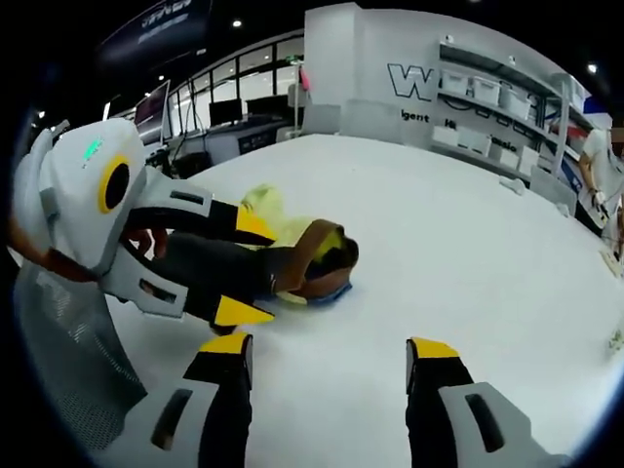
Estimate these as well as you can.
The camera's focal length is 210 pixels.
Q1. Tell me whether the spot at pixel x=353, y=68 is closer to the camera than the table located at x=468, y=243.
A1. no

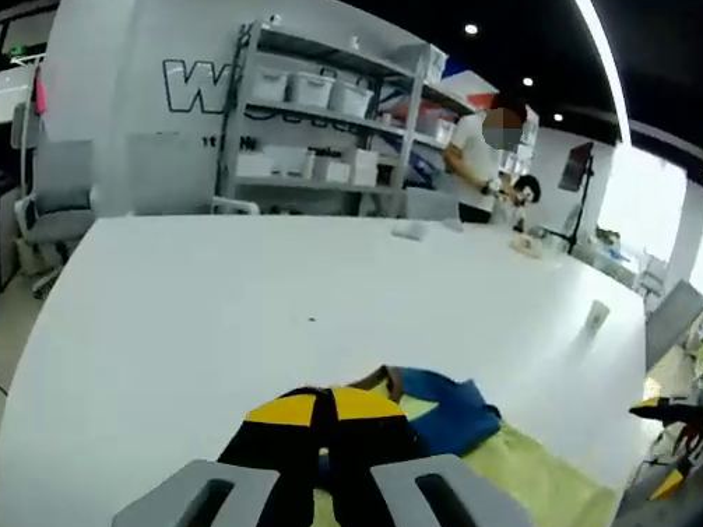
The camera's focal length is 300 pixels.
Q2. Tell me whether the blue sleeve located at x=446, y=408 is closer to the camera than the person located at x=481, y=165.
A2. yes

